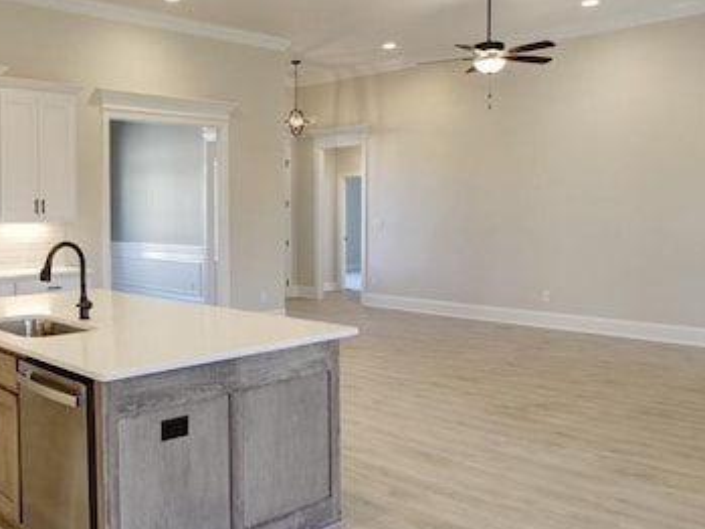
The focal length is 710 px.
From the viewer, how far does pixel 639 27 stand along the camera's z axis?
799cm

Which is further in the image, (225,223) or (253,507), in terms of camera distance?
(225,223)

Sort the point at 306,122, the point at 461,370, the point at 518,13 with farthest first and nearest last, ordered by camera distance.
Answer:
the point at 306,122 > the point at 518,13 > the point at 461,370

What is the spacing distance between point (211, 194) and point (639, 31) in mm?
5007

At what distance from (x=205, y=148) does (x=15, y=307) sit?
15.3ft

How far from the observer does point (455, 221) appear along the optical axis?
967 cm

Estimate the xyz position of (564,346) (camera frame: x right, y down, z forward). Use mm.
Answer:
(2162, 837, 7744)

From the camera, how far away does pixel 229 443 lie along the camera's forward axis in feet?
8.90

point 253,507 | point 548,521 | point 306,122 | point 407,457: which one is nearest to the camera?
point 253,507

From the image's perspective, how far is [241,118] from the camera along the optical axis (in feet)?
26.6

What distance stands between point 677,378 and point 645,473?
2.55 m

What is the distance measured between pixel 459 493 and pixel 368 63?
749 centimetres

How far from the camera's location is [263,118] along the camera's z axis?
8360 millimetres

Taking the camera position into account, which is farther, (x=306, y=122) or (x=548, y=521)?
(x=306, y=122)

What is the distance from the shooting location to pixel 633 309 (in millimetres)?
8285

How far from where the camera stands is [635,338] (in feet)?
27.0

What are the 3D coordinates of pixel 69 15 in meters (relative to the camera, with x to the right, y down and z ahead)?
(-2.71, -2.39, 6.37)

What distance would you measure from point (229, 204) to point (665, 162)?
15.5 ft

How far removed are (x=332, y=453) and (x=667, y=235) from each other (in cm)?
600

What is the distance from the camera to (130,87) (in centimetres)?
692

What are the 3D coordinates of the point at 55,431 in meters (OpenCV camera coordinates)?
(-1.09, 0.61, 2.50)

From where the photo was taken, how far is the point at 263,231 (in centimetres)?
844

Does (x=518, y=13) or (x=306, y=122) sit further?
(x=306, y=122)
